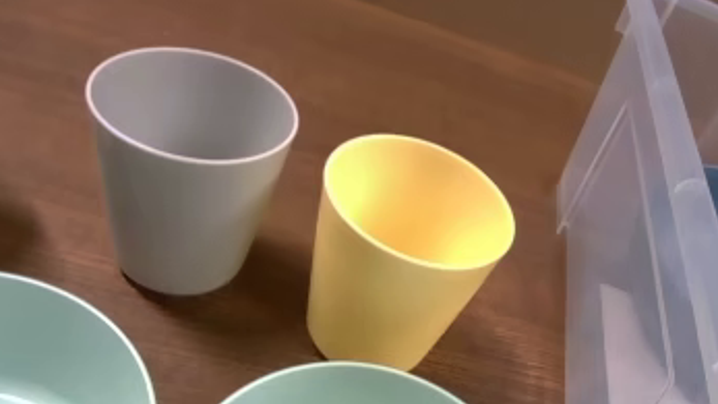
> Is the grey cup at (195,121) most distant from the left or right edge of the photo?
right
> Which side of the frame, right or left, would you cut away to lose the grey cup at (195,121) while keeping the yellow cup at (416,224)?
left
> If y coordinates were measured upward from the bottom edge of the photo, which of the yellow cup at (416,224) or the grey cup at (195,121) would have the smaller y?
the yellow cup
